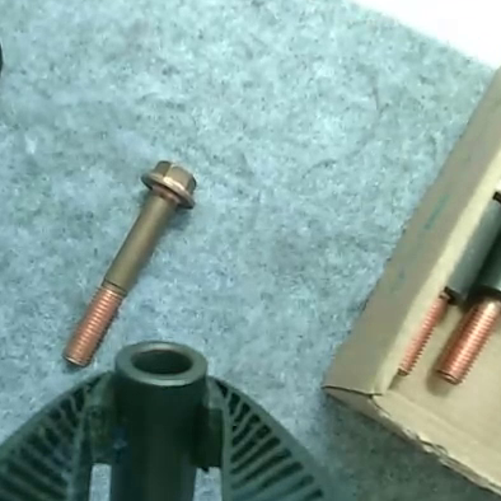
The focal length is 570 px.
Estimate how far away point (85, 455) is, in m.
0.102
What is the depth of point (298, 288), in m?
0.202
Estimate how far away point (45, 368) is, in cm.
19.6
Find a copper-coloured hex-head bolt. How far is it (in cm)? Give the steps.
Location: (171, 185)
Edge pixels: (67, 343), (183, 168)
Size in the image = sqrt((183 - 67)**2 + (343 - 168)**2) = 210 px
Actual size ~ 7.2 cm
Depth = focal length * actual size / size in the image = 570 * 7.2 / 210 = 19.5 cm
